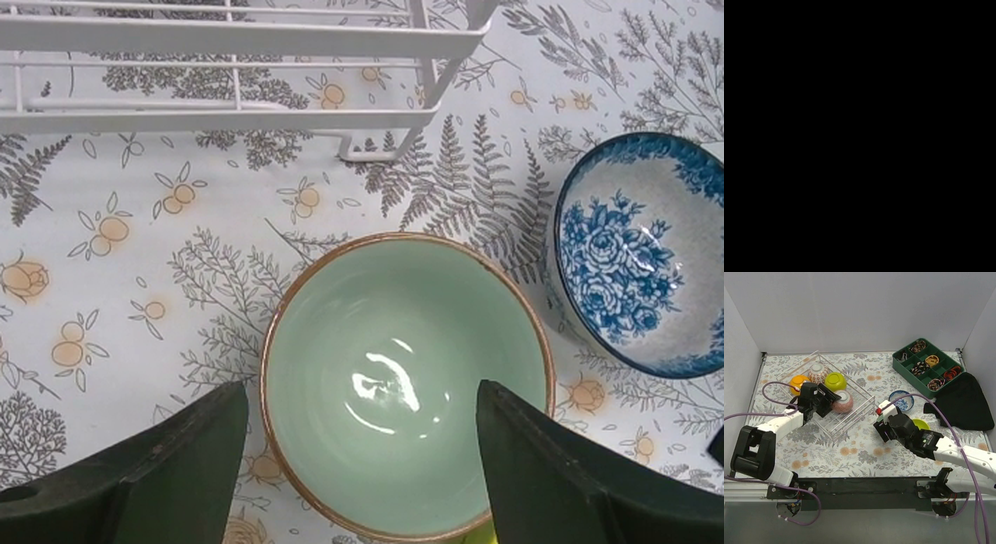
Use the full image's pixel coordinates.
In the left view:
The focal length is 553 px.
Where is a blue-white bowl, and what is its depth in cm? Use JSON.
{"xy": [660, 254], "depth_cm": 30.3}
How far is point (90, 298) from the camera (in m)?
0.25
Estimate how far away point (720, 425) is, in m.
0.32
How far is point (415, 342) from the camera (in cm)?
25.5
